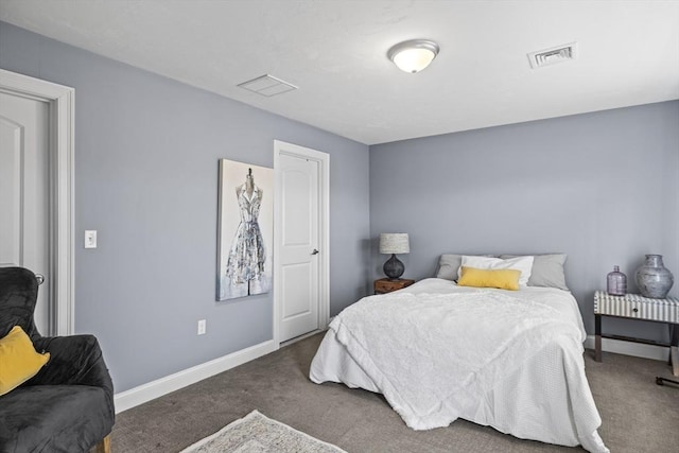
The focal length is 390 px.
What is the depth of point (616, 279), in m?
3.525
